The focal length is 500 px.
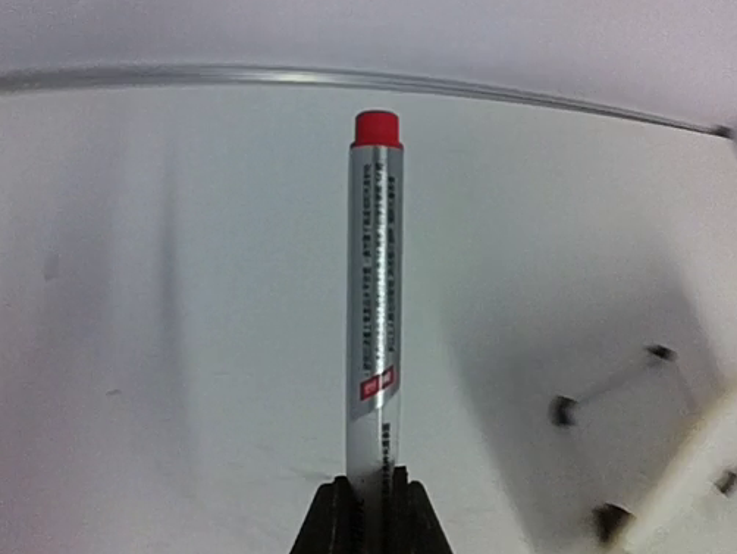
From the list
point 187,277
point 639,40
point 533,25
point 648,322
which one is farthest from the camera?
point 639,40

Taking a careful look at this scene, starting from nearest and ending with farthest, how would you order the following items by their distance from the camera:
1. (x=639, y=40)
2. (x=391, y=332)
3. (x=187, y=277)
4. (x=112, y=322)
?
(x=391, y=332)
(x=112, y=322)
(x=187, y=277)
(x=639, y=40)

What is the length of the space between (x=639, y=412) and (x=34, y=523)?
51.4cm

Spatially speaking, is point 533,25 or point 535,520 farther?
point 533,25

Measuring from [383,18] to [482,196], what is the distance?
214 millimetres

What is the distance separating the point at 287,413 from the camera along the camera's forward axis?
344 millimetres

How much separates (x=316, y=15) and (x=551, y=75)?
33.5 centimetres

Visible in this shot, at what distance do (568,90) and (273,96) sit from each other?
1.387 feet

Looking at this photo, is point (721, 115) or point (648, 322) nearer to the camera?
point (648, 322)

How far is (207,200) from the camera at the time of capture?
402 mm

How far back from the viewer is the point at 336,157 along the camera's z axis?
460 mm

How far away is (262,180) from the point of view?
0.426m

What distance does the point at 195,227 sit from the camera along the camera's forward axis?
0.388m

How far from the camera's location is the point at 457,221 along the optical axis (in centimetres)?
46.6

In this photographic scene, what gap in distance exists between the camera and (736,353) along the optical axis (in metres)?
0.505

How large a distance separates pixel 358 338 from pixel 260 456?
0.260 metres

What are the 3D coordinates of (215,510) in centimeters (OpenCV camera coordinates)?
(-10.2, 15.7, 29.9)

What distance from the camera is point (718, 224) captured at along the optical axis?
0.612m

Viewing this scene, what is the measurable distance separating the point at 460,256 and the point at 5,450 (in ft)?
1.325

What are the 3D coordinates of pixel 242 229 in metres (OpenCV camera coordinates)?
(-0.103, -0.038, 0.399)

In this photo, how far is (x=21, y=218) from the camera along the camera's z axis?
0.345 metres

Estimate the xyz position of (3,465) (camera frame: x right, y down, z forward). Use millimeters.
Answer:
(-250, 133, 265)

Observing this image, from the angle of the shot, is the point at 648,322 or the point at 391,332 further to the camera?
the point at 648,322
